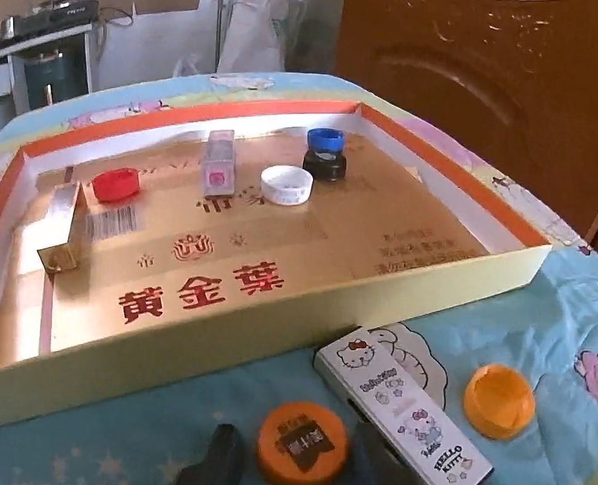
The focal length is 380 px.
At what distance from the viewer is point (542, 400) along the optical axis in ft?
0.45

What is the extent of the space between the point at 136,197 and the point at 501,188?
0.30 m

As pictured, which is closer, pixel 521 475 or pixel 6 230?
pixel 521 475

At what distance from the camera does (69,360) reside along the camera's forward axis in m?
0.10

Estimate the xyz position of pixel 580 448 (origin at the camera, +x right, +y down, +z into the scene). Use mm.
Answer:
(128, 82, 117)

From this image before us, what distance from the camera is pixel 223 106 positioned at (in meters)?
0.30

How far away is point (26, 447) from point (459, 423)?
0.17 m

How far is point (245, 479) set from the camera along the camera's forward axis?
10.4 cm

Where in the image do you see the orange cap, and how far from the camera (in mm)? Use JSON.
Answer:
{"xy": [302, 447], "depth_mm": 105}

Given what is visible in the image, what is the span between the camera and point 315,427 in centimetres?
11.1

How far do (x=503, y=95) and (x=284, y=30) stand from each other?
100.3 centimetres

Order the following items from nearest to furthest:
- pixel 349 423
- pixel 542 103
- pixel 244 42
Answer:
1. pixel 349 423
2. pixel 542 103
3. pixel 244 42

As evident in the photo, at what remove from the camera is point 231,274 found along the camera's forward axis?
0.587 feet

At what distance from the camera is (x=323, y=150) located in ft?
0.88

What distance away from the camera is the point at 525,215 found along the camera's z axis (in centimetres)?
29.0

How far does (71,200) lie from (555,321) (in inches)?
10.90

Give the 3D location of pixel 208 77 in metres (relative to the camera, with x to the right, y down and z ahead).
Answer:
(-0.135, -0.262, 0.544)

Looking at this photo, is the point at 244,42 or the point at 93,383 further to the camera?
the point at 244,42
